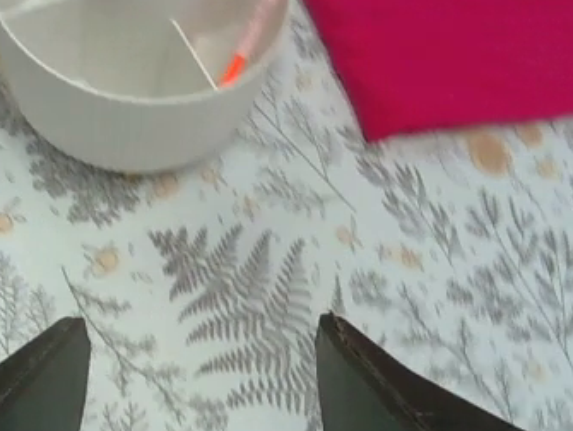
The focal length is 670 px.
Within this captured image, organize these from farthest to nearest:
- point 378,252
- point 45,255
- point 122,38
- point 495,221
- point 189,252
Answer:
point 495,221
point 378,252
point 189,252
point 45,255
point 122,38

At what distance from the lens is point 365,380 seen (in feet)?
0.345

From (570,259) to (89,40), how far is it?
0.320 metres

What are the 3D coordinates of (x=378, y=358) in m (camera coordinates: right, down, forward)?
(0.015, 0.024, 0.116)

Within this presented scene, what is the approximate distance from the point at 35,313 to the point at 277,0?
0.667 ft

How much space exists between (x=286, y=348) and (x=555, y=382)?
16.2 centimetres

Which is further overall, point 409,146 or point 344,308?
point 409,146

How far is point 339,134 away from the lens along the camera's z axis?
1.426 feet

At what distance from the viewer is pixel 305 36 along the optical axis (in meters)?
0.458

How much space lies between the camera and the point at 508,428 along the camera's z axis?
0.289ft

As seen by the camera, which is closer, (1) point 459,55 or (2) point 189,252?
(2) point 189,252

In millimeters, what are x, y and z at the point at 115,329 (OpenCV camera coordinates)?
(-90, 60, 345)

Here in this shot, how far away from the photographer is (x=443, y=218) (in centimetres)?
43.1

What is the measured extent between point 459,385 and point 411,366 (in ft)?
0.097

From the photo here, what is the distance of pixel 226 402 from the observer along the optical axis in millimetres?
347

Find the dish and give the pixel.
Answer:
(122, 118)

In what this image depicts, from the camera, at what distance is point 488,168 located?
456mm

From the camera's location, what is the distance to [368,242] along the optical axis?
1.342 feet
